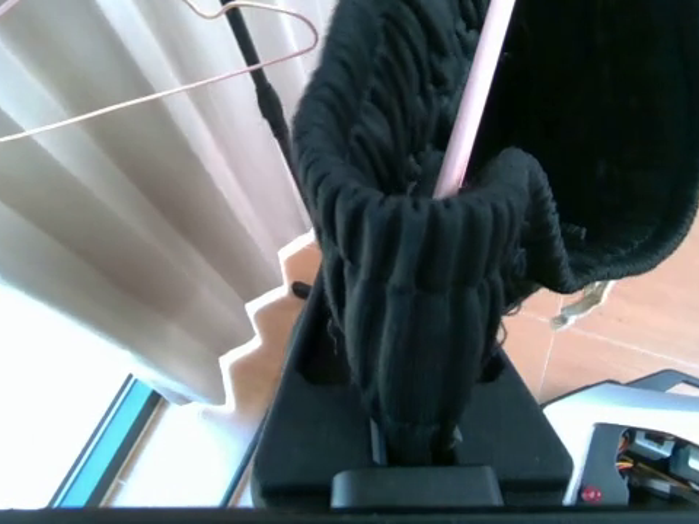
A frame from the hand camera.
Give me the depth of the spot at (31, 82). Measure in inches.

approx. 25.9 in

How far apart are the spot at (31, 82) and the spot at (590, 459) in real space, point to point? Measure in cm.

approx. 113.0 cm

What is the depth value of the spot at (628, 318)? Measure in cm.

approx. 123.6 cm

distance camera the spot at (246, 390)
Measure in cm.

approx. 132.8 cm

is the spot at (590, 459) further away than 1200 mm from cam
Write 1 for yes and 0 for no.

0

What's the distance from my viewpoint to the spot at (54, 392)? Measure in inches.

approx. 46.2 in

